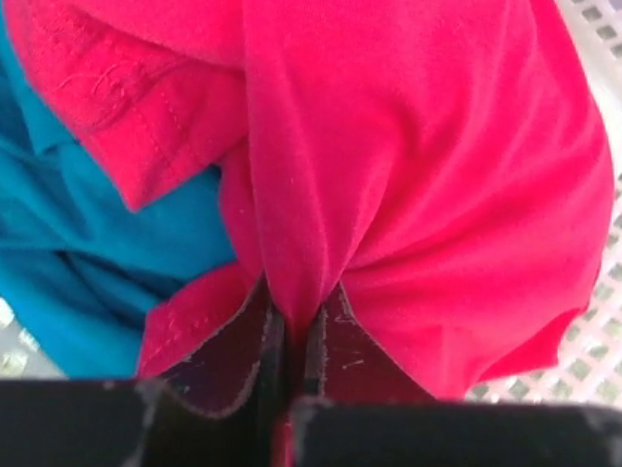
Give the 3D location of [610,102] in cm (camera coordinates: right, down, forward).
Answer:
(13.4, -5.8, 25.3)

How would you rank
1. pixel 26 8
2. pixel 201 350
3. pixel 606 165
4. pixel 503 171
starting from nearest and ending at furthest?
pixel 201 350 < pixel 26 8 < pixel 503 171 < pixel 606 165

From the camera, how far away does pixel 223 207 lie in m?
0.152

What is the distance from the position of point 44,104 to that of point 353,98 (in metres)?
0.079

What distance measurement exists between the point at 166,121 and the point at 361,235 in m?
0.055

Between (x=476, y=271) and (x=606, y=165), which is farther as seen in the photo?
(x=606, y=165)

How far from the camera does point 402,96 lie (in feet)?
0.433

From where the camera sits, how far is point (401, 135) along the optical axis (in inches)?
5.31

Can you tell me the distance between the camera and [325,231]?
0.126 meters

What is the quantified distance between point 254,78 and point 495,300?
9.0 centimetres

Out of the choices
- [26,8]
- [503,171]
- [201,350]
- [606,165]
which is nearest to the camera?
[201,350]

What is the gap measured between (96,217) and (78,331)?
30 millimetres

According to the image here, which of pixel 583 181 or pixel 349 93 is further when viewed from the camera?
pixel 583 181

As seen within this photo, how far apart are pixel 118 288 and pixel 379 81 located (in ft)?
0.291

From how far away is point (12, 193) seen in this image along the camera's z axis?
156mm

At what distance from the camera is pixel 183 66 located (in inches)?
5.44

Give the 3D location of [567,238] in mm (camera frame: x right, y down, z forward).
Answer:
(76, 2, 172)

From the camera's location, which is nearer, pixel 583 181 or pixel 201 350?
pixel 201 350

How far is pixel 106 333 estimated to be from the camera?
0.514 ft

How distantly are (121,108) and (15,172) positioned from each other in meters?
0.040

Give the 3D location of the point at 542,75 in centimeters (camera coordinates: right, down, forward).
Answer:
(6.4, -4.4, 15.9)

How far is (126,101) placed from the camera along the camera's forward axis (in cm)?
13.7

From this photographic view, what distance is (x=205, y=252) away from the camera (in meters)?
0.159
